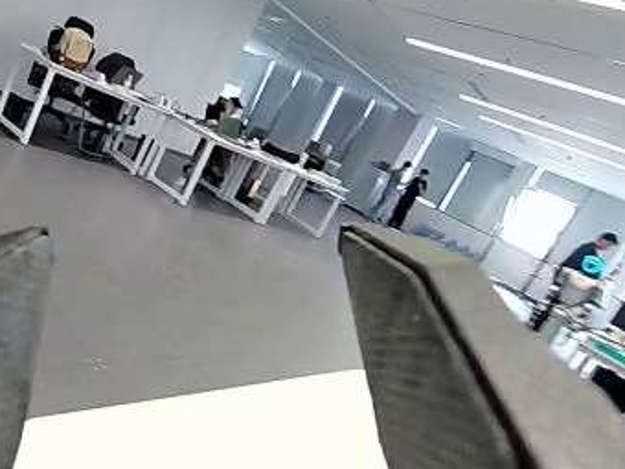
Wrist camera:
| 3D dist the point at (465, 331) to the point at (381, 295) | 0.7 in |
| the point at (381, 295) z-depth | 3.2 in |
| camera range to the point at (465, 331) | 2.5 in |
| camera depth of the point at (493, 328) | 2.6 in |
